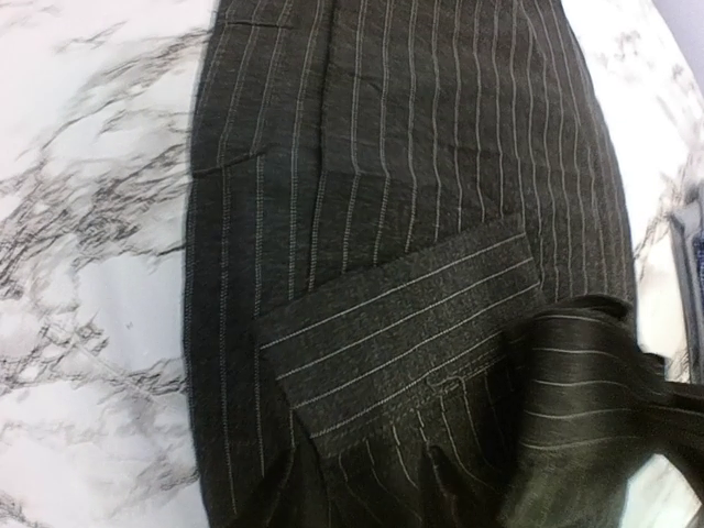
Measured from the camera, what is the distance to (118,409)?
0.349 ft

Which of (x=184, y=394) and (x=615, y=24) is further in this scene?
(x=615, y=24)

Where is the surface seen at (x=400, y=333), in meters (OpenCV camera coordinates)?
(0.015, 0.022, 0.130)

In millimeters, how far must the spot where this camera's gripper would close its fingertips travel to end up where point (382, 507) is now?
45

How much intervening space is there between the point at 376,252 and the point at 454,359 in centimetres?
5.1

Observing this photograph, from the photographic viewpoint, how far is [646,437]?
0.100m

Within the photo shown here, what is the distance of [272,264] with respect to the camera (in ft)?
0.403

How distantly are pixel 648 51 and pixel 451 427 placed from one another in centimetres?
44.0

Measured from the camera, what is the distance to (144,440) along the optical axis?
0.354ft

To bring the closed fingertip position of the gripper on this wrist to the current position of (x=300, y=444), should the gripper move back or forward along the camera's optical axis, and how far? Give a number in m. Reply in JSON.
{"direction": "forward", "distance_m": 0.023}

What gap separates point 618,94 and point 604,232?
0.483ft

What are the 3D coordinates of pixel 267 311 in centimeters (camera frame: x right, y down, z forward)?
(-3.0, 1.3, 12.0)

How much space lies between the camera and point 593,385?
0.111m

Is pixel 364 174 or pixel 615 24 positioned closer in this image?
pixel 364 174

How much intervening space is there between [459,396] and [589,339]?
0.179 ft

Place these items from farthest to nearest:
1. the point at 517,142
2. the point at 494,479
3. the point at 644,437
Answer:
the point at 517,142 → the point at 494,479 → the point at 644,437

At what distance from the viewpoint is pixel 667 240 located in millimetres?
221

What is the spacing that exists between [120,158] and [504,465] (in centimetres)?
20.1

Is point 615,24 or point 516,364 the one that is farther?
point 615,24

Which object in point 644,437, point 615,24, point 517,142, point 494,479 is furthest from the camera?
point 615,24

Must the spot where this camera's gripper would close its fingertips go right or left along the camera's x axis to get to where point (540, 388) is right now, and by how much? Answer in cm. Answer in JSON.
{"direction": "right", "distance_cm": 6.3}

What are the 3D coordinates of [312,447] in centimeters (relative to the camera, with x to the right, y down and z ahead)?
(-1.6, 6.0, 11.6)

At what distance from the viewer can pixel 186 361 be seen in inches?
4.38

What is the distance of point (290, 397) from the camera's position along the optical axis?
116 mm

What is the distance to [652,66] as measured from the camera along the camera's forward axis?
26.9cm

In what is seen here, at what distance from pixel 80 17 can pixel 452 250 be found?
0.203 metres

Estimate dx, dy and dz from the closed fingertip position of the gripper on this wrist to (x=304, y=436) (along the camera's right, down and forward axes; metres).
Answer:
(-0.020, 0.003, 0.024)
